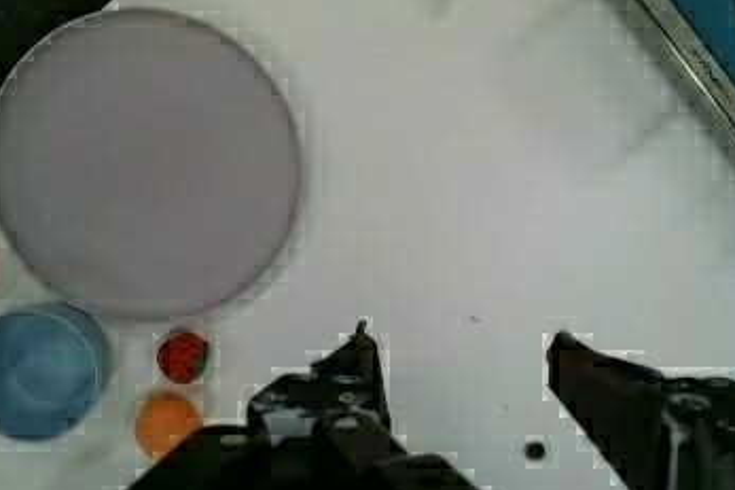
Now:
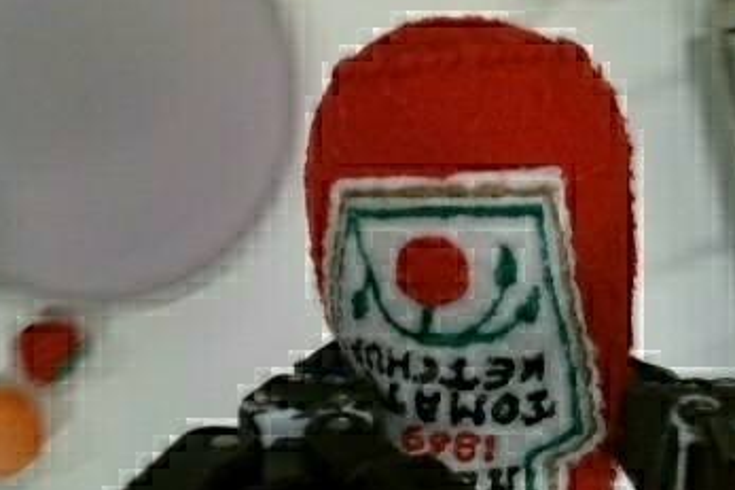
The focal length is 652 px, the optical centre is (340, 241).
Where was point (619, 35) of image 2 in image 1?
[480, 52]
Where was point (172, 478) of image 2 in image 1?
on the gripper
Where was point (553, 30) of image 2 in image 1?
[432, 64]
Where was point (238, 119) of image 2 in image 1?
[217, 210]
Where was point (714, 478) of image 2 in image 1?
on the gripper
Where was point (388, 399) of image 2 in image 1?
moved
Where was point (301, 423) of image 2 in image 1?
on the gripper
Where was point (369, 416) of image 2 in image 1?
on the gripper
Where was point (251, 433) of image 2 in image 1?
on the gripper
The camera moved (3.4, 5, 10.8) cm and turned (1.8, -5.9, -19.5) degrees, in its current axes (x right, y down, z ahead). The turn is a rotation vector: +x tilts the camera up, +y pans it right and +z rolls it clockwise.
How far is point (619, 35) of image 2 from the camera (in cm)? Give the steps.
Match in image 1: (480, 52)
Lens distortion: small
With the camera's turn undone = (480, 52) rotated by (-1.8, 5.9, 19.5) degrees = (603, 138)
Shift in y = 138 - 35 = 103 px
Pixels from centre = 138 - 241 = -103 px
Depth = (focal length * move down - pixels from centre * move ahead) / shift = (652 * 5 - (-103) * 10.8) / 103 = (3260 - (-1112.4)) / 103 = 4372.4 / 103 = 42.5 cm
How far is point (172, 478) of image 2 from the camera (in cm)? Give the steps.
Match in image 1: it moves with the camera, so can't triangulate
Estimated depth: about 9.4 cm
